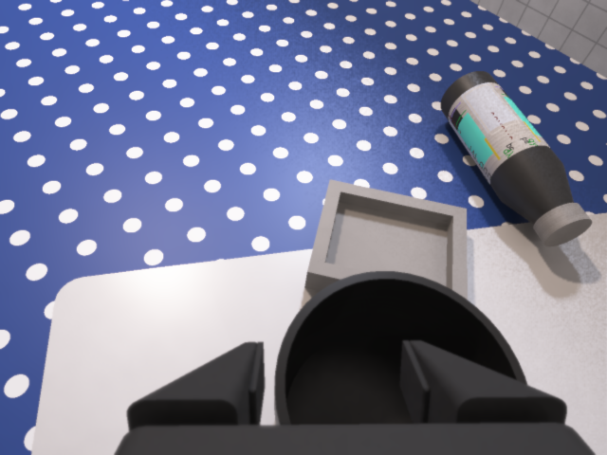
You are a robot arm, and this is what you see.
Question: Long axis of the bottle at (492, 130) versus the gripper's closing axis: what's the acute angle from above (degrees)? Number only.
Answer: 76

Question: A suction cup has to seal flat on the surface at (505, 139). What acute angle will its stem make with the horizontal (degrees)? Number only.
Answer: 52

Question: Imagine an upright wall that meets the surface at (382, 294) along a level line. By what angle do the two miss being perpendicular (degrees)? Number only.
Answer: 89

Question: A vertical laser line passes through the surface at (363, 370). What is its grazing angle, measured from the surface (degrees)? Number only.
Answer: 90

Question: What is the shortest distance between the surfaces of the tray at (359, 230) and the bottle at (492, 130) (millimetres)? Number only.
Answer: 33

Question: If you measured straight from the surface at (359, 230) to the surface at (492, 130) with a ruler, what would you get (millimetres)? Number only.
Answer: 122

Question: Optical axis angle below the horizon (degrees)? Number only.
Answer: 54

